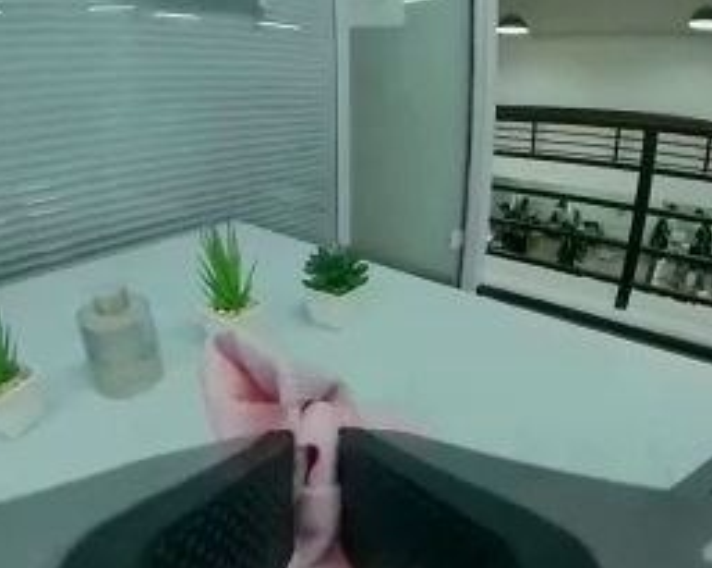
Of the two, the point at (x=103, y=439) and the point at (x=513, y=369), the one nearest the camera is the point at (x=103, y=439).
As the crow flies, the point at (x=666, y=400) to the point at (x=103, y=439) is 47.5 cm.
From where the picture was taken, the point at (x=347, y=98) is about 108.3 cm away.
